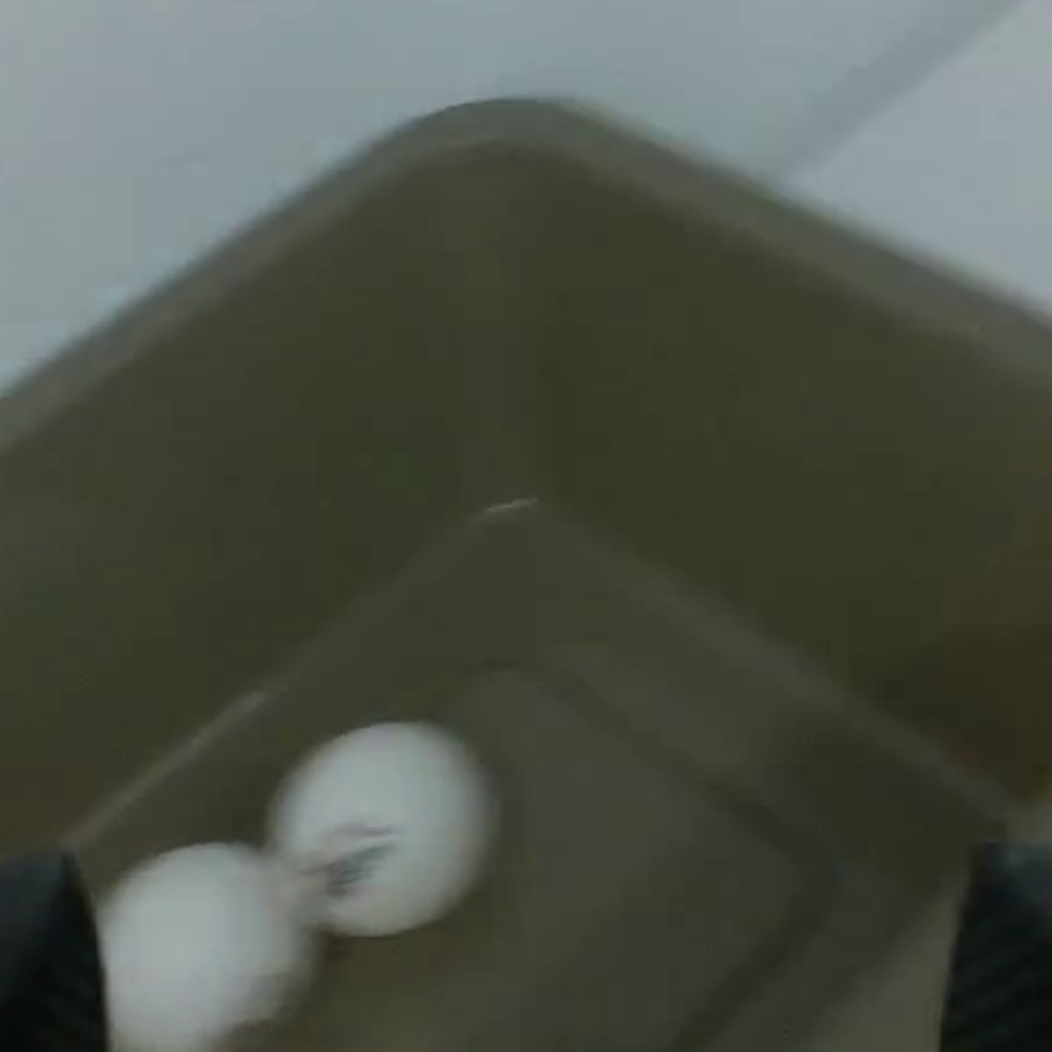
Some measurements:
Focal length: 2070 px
> will need to grip the table tennis ball at (387,793), how wide is it
Report lengths in cm.
About 4.1 centimetres
> How far is the table tennis ball at (387,793) from where the picture was taken (cm)?
About 40.6 centimetres
